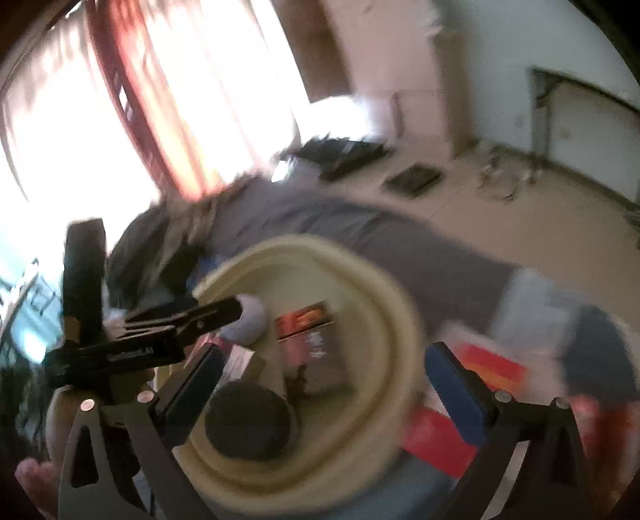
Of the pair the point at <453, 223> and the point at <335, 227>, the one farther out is the point at <453, 223>.
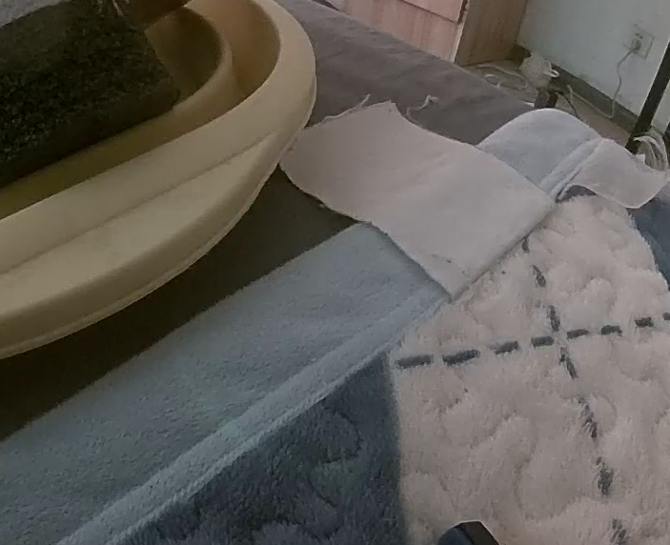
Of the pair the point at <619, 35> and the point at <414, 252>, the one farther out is the point at <619, 35>.
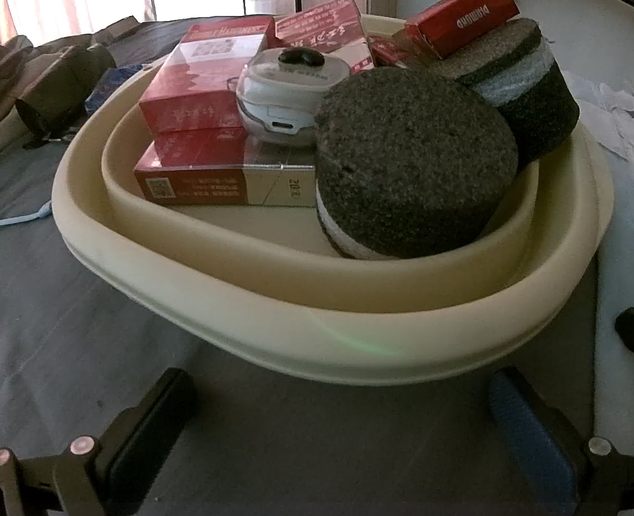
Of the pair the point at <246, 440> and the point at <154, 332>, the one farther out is the point at <154, 332>.
